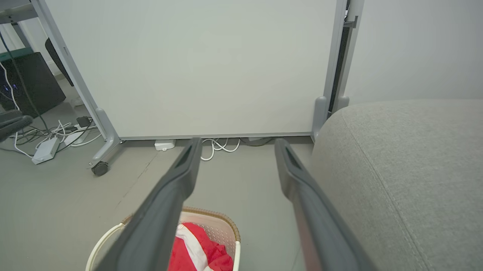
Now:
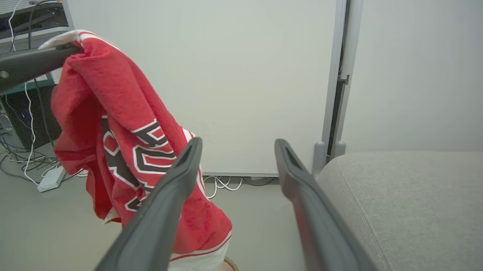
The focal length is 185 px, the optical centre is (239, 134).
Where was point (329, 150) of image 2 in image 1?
[330, 106]
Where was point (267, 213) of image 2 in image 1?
[265, 172]
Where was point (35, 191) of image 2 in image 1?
[30, 164]
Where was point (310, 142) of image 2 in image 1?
[311, 99]
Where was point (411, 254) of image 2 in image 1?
[428, 206]
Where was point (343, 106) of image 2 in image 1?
[349, 54]
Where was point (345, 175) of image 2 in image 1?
[351, 126]
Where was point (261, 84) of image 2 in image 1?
[256, 31]
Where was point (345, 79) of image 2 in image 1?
[353, 21]
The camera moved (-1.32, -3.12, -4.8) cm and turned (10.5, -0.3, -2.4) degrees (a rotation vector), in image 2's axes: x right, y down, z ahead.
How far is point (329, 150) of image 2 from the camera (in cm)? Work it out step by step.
Match in image 1: (330, 106)
Lens distortion: small
With the camera's turn undone = (330, 106) rotated by (-10.5, 0.3, 2.4) degrees = (331, 144)
Parallax in y = 144 - 150 = -6 px, too small to triangulate
Depth ≈ 78.0 cm
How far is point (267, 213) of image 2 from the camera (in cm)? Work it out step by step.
Match in image 1: (265, 172)
Lens distortion: small
With the camera's turn undone = (265, 172) rotated by (-10.5, 0.3, 2.4) degrees = (265, 210)
Parallax in y = 210 - 213 = -3 px, too small to triangulate
Depth ≈ 74.0 cm
